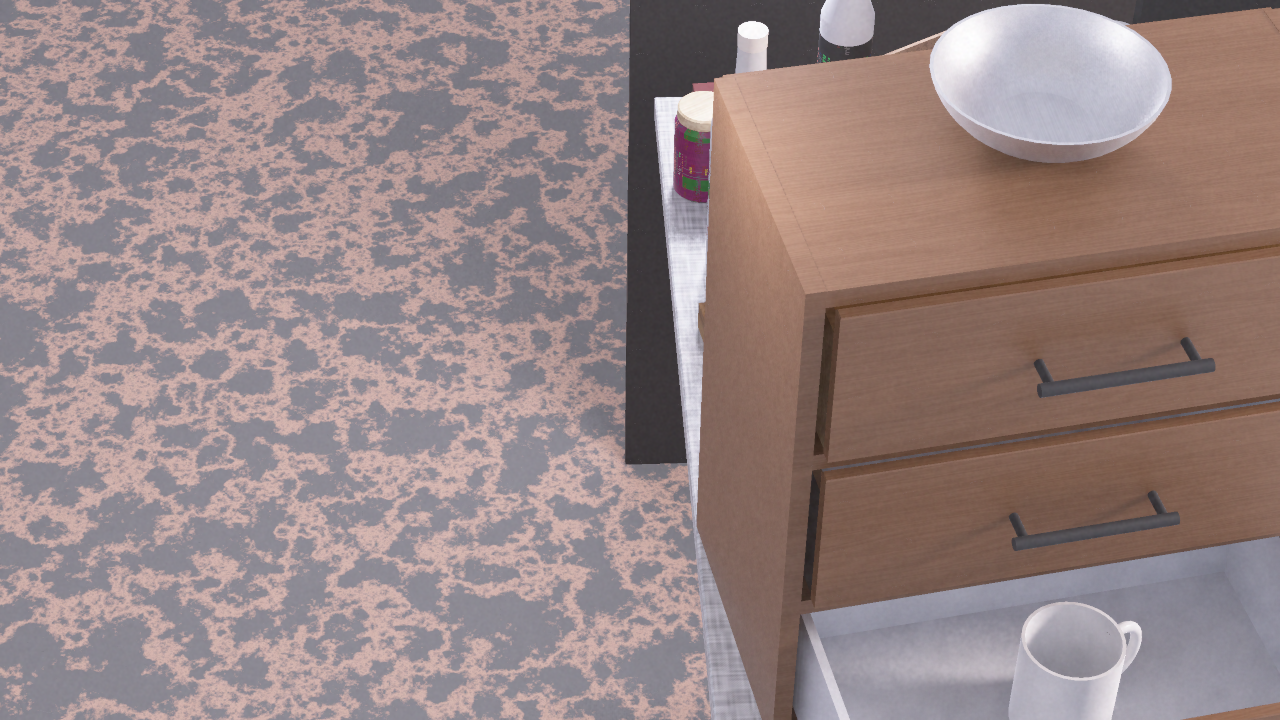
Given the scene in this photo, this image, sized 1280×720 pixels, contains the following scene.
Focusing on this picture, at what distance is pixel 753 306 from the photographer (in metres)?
1.956

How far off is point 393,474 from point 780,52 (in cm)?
92.6

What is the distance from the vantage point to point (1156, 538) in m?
2.042

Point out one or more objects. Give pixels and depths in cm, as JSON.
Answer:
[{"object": "mug", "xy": [1070, 653], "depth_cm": 214.1}]

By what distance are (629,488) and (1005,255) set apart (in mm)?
1890

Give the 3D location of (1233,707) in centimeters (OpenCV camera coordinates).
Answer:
(51.8, 30.3, 214.7)

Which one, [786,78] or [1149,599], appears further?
[1149,599]

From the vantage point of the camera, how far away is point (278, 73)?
4.438 meters

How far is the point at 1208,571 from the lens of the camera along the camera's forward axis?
226.1 centimetres

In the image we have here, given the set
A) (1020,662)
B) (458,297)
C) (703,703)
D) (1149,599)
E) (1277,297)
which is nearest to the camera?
(1277,297)

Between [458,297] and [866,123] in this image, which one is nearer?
[866,123]

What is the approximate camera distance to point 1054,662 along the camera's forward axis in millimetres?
2152

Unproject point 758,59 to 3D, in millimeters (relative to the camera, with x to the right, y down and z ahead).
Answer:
(117, -295, 2417)

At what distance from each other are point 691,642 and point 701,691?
90mm

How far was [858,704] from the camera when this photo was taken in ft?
7.034

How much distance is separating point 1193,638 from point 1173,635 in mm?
18

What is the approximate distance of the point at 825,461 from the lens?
75.07 inches

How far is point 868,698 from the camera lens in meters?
2.149
